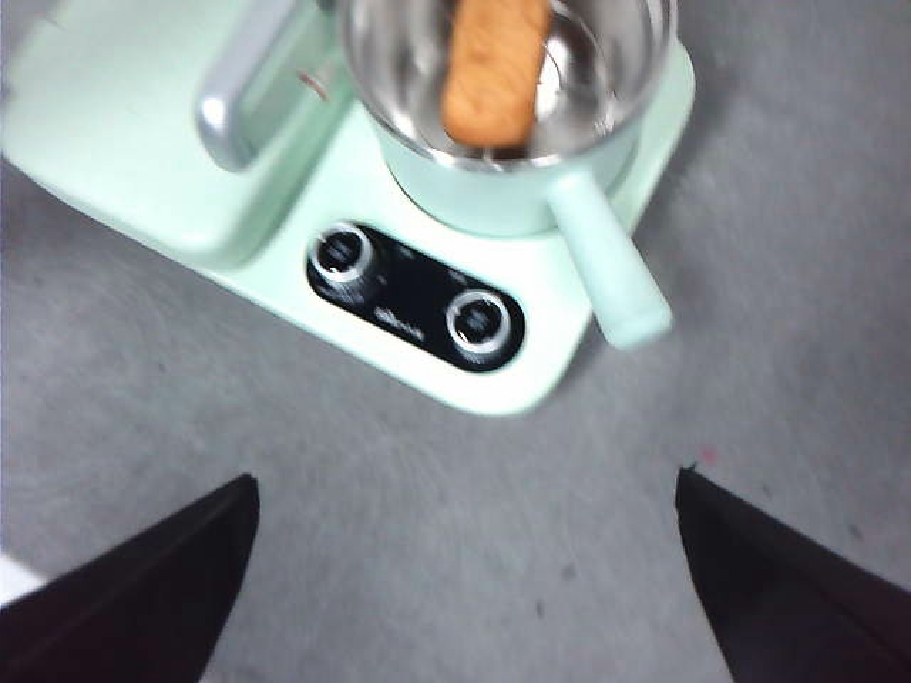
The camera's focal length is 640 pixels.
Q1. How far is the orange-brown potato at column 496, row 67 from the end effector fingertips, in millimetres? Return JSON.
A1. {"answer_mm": 234}

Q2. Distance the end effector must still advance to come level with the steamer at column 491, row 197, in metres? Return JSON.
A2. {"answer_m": 0.21}

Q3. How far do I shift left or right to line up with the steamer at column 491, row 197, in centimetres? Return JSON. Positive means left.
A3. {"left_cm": -1}

